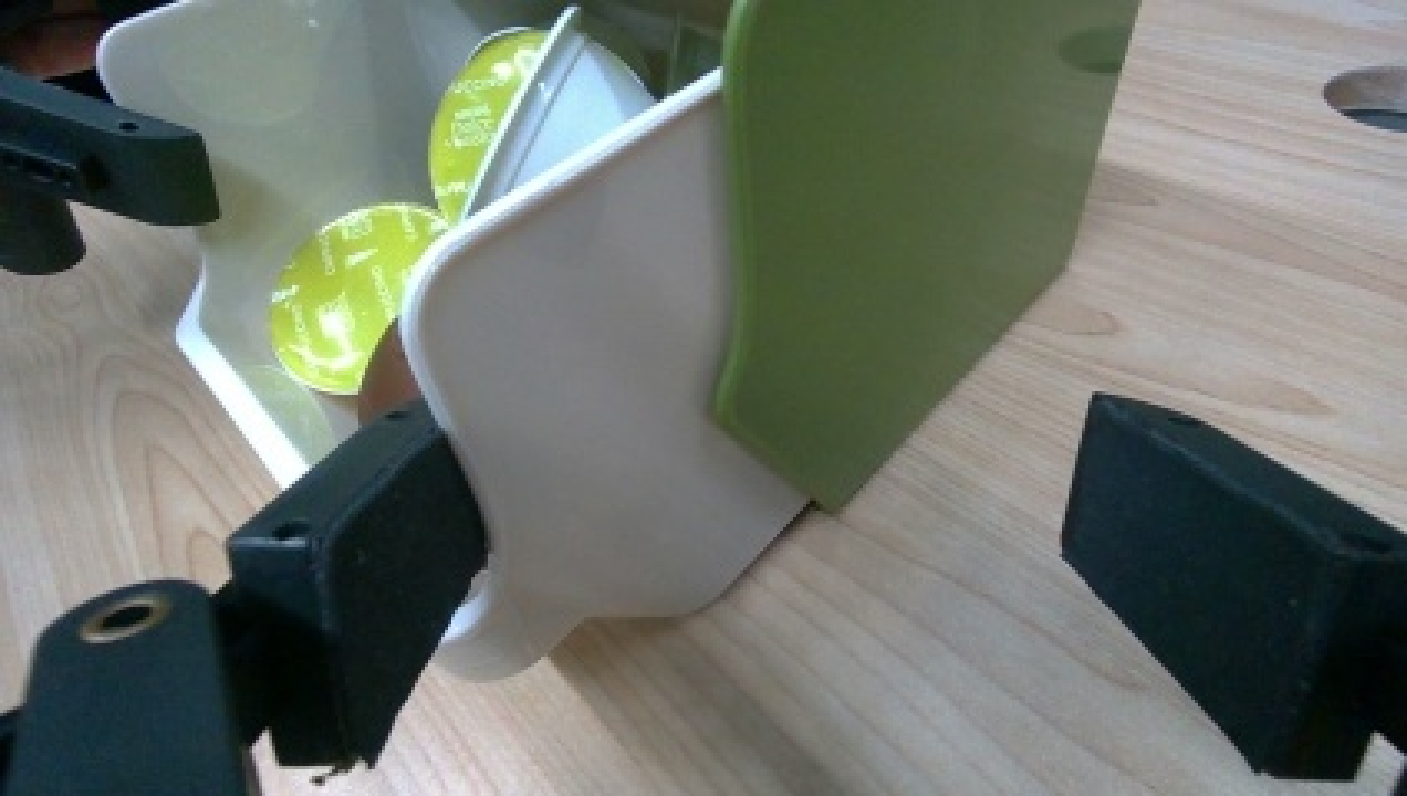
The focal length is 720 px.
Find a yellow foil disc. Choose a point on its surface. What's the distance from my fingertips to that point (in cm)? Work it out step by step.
Where the fingertips would meet: pixel (759, 439), depth ~ 11.2 cm
Yellow foil disc: pixel (333, 306), depth ~ 17.3 cm
Ahead = object depth - fingertip depth = 17.3 - 11.2 = 6.1 cm
Right of the fingertips ~ -9.8 cm
Down from the fingertips ~ -2.8 cm
Distance = sqrt(ahead**2 + right**2 + down**2) = sqrt(6.1**2 + (-9.8)**2 + (-2.8)**2) = 11.9 cm
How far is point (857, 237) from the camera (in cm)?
12.6
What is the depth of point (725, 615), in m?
0.166
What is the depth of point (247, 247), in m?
0.175
